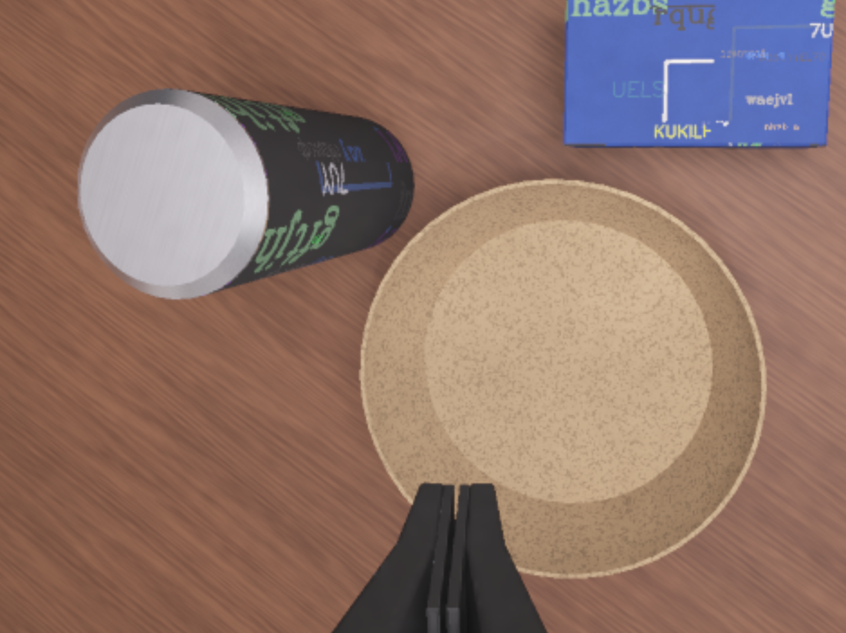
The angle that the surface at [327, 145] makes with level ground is 90°.
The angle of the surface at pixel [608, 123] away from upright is 90°.
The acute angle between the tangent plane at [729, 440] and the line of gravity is 25°.
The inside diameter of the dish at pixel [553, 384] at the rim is 6 inches.
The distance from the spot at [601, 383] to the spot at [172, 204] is 7 inches.
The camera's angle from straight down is 19°.
